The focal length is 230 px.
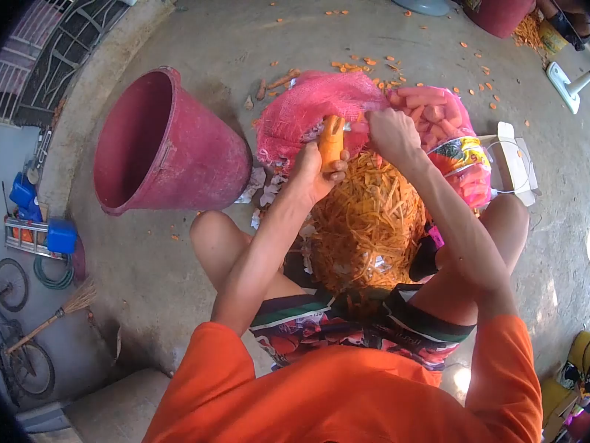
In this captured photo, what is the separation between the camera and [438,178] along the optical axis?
11.86 inches

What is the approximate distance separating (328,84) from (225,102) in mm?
586

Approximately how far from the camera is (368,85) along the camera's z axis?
2.336 ft

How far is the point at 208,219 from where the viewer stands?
0.394m

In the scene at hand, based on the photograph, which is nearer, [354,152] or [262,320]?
[262,320]

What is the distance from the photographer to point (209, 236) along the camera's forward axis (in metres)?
0.384

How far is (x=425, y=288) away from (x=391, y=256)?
0.744 feet

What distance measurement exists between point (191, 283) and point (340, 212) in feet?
2.700

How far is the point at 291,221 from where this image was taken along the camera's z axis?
13.75 inches

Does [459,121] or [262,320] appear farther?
[459,121]

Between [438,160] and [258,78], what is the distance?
2.844 feet

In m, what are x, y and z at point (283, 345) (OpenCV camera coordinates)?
(-0.026, 0.244, 0.401)

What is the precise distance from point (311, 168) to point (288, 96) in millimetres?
551

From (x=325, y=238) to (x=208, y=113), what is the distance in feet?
1.788

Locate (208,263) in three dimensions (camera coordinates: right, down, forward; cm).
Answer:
(-15.5, 7.5, 38.6)

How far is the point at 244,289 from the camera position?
1.092 ft

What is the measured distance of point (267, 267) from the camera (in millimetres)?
345

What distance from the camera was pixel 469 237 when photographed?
26.0 cm

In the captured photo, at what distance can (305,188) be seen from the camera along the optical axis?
0.342 m

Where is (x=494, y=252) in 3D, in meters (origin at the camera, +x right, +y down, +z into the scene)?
(0.288, 0.045, 0.233)
